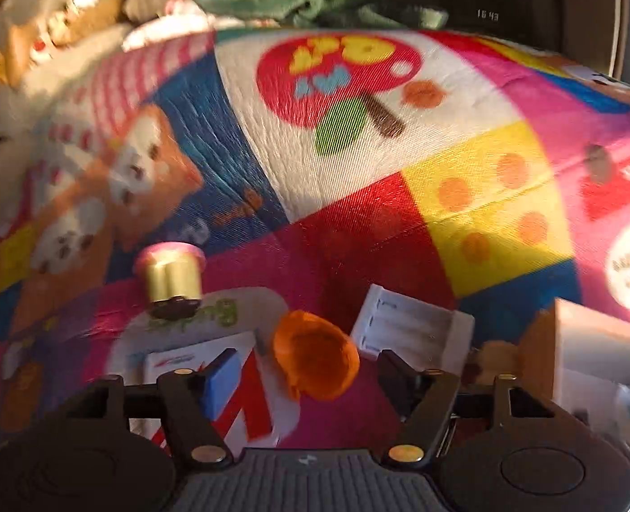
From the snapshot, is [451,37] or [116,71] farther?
[116,71]

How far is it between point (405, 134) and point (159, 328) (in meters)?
0.23

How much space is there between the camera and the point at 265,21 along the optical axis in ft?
1.78

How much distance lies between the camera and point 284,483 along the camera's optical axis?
0.153 feet

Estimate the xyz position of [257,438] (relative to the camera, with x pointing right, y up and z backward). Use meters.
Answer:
(-0.033, -0.103, -0.168)

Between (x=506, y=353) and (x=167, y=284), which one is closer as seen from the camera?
(x=506, y=353)

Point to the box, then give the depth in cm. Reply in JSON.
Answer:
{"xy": [590, 342], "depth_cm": 15.0}

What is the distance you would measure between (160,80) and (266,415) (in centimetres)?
32.9

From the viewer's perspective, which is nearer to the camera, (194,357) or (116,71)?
(194,357)

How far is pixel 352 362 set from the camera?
18.3 centimetres

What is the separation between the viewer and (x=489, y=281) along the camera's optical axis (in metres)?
0.21

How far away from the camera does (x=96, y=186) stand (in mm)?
346

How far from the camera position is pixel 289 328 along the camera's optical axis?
0.20 metres

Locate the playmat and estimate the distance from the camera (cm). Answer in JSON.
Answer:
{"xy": [393, 220], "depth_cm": 22.9}

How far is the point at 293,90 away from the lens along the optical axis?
23.5cm

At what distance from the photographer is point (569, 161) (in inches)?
6.69

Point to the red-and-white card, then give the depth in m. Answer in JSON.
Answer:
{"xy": [256, 403], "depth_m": 0.183}

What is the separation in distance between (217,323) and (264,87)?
190 mm

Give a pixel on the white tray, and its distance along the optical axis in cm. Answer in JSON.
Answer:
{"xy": [411, 328], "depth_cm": 21.0}

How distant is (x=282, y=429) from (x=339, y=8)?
0.70 metres

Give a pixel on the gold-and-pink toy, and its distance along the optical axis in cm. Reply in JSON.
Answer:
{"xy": [173, 274], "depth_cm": 22.1}

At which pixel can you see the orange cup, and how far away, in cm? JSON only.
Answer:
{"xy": [316, 359], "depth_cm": 19.7}

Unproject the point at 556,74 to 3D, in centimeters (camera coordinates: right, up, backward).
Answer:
(25.4, 19.6, -24.5)
